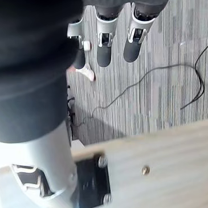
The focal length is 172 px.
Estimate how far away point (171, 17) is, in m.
0.923
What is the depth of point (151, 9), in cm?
10.7
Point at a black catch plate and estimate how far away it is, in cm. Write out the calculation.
Position in the image: (91, 184)
Opposite edges: (88, 157), (94, 207)
Apparent span = √((94 − 88)² + (207 − 157)²) = 50 px
Actual span ≈ 4.3 cm
Depth = focal length × actual span / apparent span = 172 × 4.3 / 50 = 14.8 cm
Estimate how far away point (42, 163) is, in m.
0.078
